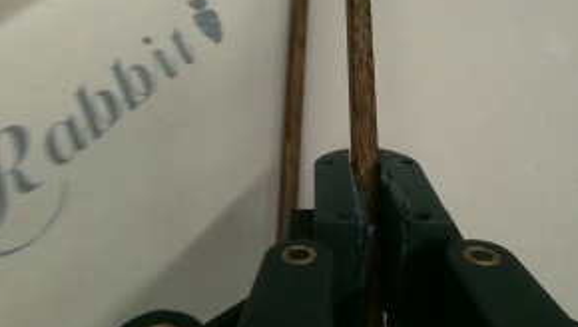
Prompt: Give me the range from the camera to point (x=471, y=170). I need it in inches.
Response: 6 in

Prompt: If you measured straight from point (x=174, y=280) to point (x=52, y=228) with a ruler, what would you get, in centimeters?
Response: 4 cm

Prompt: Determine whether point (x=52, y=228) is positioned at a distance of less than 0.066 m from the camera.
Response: no

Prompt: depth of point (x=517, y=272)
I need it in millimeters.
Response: 61 mm

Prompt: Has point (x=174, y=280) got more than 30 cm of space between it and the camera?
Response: no

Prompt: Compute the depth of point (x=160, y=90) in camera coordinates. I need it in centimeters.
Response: 14 cm

